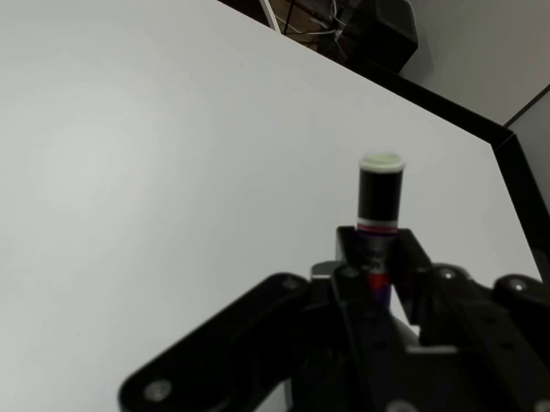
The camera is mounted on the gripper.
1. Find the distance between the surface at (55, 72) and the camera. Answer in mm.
380
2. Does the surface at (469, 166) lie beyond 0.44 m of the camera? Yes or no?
Yes
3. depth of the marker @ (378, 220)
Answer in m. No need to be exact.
0.16
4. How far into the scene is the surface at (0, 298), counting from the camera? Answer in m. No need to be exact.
0.25
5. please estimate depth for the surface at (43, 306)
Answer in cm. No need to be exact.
26
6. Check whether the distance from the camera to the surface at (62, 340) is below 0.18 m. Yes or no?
No
